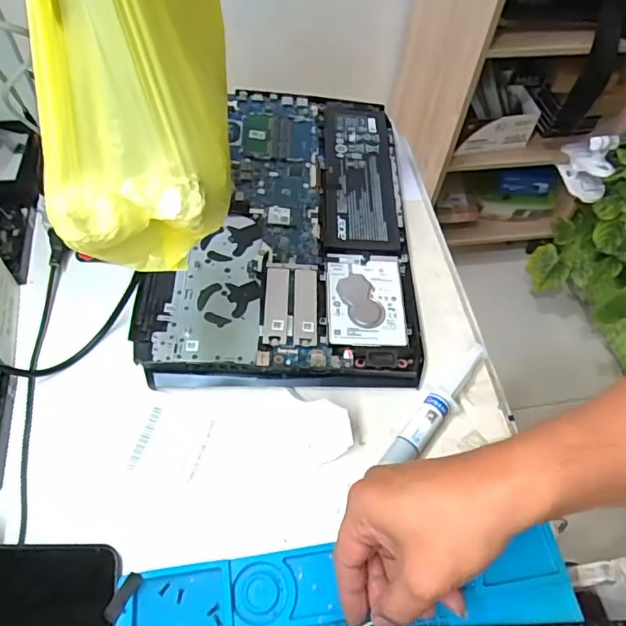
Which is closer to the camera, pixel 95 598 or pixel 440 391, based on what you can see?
pixel 95 598

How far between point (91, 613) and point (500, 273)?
1347 mm

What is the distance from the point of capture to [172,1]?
0.825 feet

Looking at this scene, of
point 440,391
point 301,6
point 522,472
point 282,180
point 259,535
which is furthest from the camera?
point 301,6

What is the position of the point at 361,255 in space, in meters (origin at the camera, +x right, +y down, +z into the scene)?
(0.046, -0.055, 0.513)

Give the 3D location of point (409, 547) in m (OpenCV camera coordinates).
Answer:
(0.055, 0.134, 0.304)

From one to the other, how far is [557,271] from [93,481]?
1.185 meters

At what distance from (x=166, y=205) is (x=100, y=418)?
262mm

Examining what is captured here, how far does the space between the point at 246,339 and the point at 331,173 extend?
0.220 m

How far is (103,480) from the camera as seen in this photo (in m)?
0.415

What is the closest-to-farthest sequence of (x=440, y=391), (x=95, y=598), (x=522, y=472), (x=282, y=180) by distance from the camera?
(x=522, y=472) < (x=95, y=598) < (x=440, y=391) < (x=282, y=180)

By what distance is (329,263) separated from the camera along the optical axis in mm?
508

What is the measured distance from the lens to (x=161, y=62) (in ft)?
0.753

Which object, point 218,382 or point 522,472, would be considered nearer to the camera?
point 522,472

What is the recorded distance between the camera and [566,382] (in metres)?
1.311

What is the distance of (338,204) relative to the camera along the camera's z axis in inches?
21.65

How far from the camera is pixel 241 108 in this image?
631 mm

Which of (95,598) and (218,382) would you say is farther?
(218,382)

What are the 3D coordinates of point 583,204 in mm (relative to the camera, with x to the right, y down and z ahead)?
(641, -256, 1262)

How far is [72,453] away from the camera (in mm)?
426

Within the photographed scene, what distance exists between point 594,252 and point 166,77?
122.6 cm

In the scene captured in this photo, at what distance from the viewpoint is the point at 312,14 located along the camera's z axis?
1.340m

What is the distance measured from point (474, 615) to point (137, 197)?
35.2 centimetres
